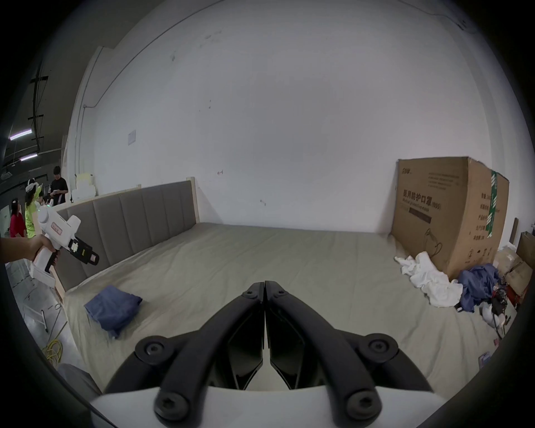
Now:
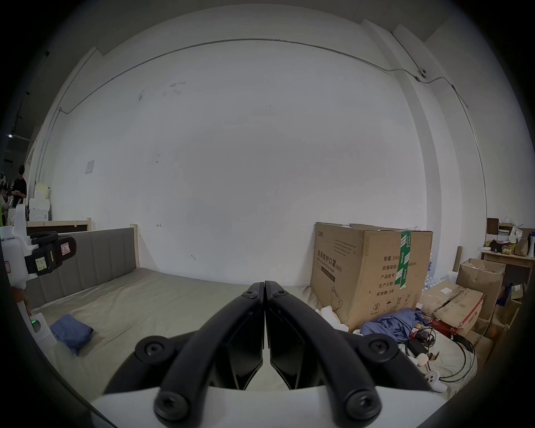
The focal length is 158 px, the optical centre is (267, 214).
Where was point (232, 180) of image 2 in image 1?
[302, 112]
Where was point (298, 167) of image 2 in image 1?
[373, 98]
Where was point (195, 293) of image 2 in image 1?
[270, 240]
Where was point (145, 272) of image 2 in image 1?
[206, 226]
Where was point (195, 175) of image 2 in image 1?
[257, 112]
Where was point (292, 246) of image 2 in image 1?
[375, 186]
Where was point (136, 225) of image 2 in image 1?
[193, 178]
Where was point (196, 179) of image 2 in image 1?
[259, 116]
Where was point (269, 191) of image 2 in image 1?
[346, 123]
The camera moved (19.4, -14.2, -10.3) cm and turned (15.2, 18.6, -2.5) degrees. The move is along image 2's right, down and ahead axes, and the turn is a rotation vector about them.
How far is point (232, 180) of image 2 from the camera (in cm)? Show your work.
Same point in image 1: (302, 112)
Lens distortion: too large to triangulate
Depth ≈ 113.6 cm
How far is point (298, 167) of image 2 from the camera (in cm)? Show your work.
Same point in image 1: (373, 98)
Lens distortion: too large to triangulate
Depth ≈ 114.7 cm
